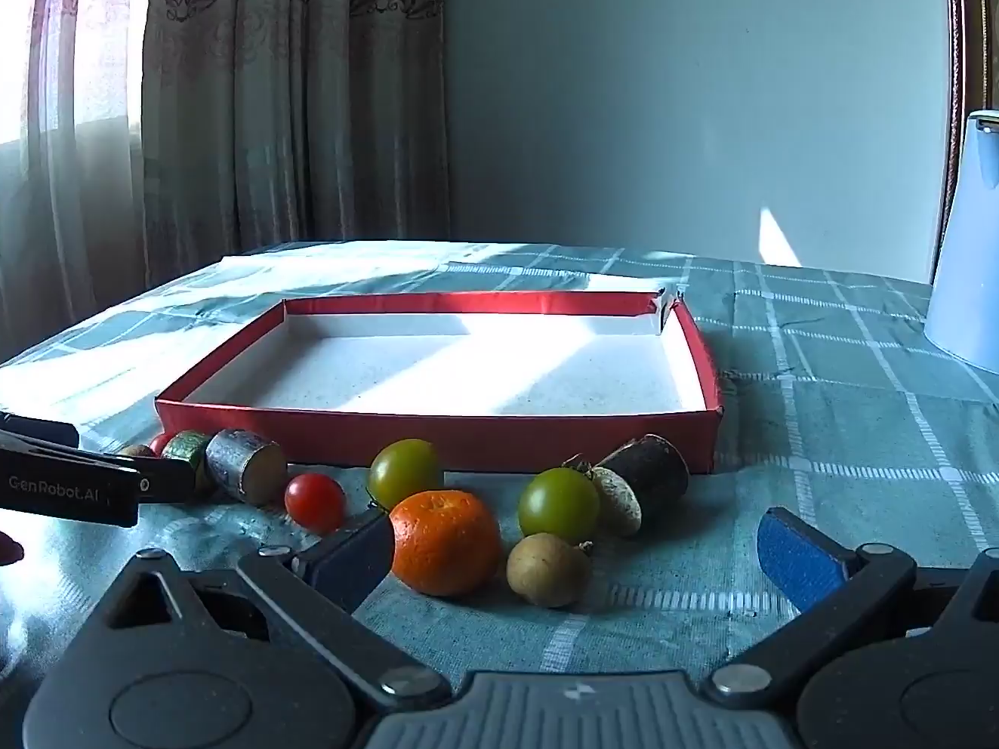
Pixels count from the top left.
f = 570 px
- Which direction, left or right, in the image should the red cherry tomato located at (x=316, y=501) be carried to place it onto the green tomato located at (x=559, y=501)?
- right
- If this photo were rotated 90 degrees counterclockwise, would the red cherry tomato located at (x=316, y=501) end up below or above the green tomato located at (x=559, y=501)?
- below
